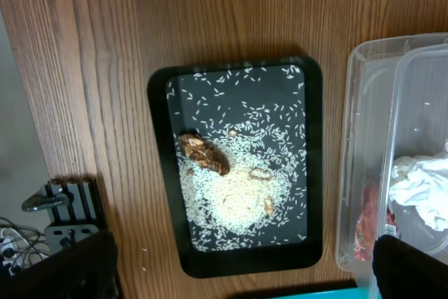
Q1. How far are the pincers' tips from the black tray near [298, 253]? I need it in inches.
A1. The distance from the fingertips to the black tray near [298, 253] is 13.0 in.

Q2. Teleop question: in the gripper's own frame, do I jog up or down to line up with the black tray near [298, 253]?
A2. In the tool frame, the vertical direction toward the black tray near [298, 253] is down.

